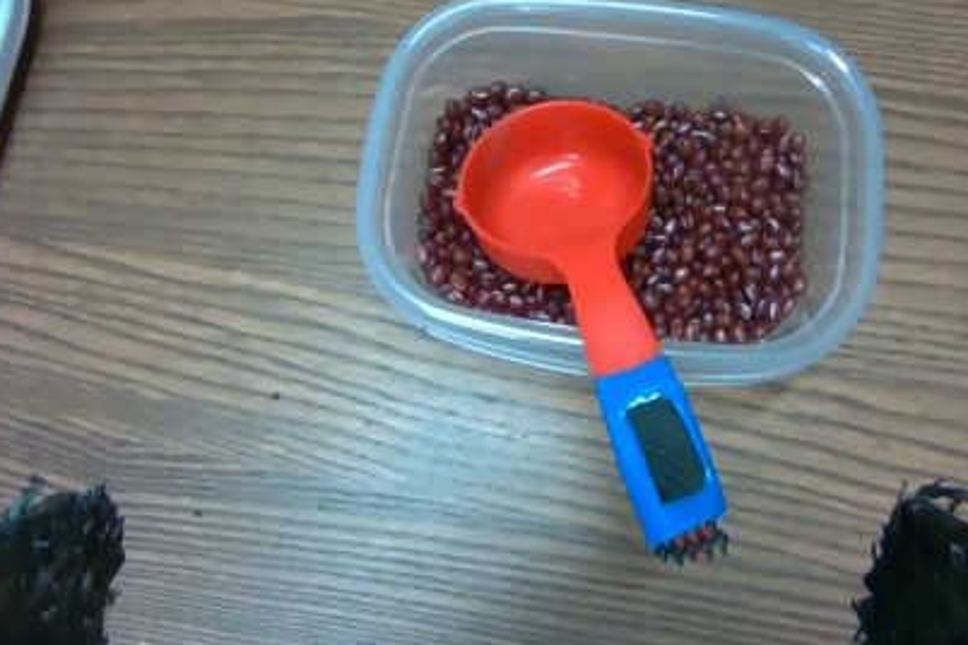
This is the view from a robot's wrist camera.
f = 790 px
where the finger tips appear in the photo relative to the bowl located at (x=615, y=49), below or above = below
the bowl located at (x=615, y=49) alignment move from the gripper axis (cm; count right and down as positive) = +3.7, -2.3
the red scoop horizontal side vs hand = right
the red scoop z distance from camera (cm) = 28.3
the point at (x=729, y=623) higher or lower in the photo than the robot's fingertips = lower
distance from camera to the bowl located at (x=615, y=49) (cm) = 26.8
